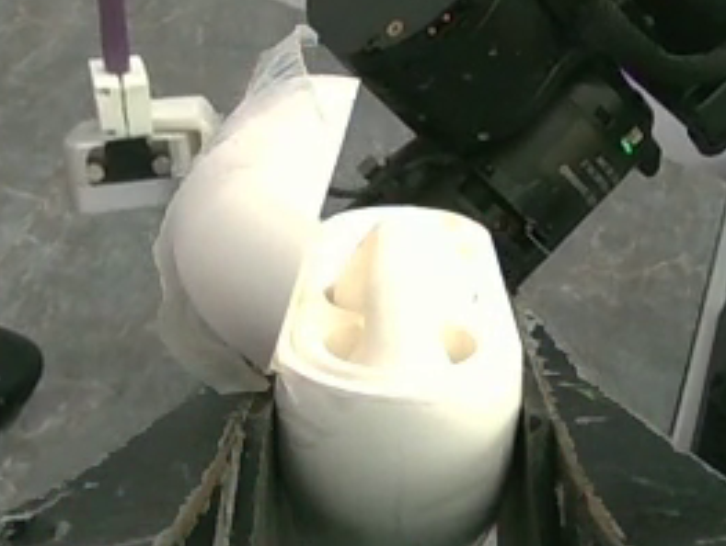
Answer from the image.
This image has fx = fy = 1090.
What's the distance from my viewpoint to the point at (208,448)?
about 0.098 meters
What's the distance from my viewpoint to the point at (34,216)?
about 0.571 meters
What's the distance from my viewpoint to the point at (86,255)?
about 0.557 meters
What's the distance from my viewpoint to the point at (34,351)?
about 0.472 meters
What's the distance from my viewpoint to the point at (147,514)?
about 0.083 meters
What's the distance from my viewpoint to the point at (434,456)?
about 0.097 meters
